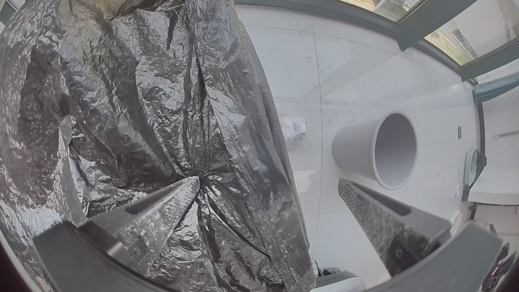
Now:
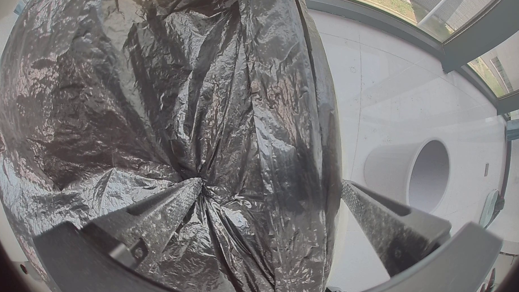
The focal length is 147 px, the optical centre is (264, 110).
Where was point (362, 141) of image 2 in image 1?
[326, 125]
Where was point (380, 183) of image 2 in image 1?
[351, 161]
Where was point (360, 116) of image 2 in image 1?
[321, 102]
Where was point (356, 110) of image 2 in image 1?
[317, 97]
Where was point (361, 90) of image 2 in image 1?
[319, 77]
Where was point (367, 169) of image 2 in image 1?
[335, 150]
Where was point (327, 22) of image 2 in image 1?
[280, 16]
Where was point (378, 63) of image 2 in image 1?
[334, 50]
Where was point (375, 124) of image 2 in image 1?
[337, 107]
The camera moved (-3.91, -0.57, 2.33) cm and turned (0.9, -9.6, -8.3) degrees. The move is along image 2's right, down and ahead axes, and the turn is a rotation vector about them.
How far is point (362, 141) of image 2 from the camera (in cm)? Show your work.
Same point in image 1: (326, 125)
Lens distortion: too large to triangulate
Depth by eye ≈ 44.7 cm
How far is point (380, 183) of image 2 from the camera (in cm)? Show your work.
Same point in image 1: (351, 161)
Lens distortion: too large to triangulate
Depth by eye ≈ 40.9 cm
